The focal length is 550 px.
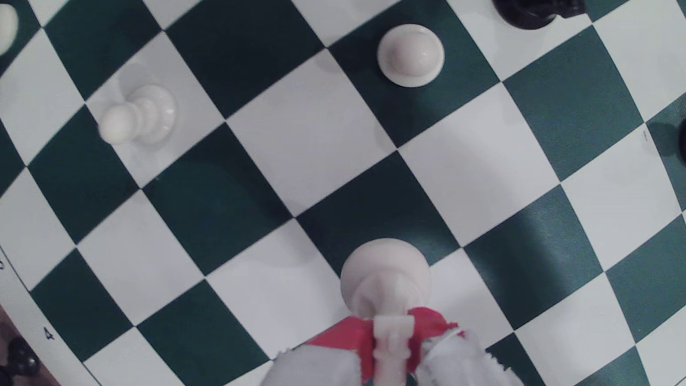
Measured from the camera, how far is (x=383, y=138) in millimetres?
161

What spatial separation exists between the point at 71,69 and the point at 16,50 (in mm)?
31

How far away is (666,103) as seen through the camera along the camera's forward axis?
15.0 cm

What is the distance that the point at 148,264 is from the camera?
0.577 ft

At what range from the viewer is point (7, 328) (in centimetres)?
19.1

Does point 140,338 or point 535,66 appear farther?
point 140,338

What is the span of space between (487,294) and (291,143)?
0.256 feet

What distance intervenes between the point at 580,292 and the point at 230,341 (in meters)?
0.121

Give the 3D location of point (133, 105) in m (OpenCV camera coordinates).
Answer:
(-0.060, -0.025, 0.144)

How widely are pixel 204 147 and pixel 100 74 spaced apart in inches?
1.81

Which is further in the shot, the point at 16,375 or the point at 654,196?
the point at 16,375

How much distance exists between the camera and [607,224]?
0.162 metres

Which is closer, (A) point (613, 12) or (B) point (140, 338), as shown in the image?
(A) point (613, 12)

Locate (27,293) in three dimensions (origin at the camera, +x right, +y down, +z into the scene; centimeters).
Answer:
(-12.9, 3.9, 18.4)

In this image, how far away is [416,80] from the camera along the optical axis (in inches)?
5.98

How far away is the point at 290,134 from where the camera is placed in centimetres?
16.2

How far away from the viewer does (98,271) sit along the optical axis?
0.178 metres

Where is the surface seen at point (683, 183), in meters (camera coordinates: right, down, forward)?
(0.117, -0.005, 0.156)

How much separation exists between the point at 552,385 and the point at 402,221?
0.280ft

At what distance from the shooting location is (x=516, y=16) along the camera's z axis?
14.4 centimetres

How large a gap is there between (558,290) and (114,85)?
0.161m
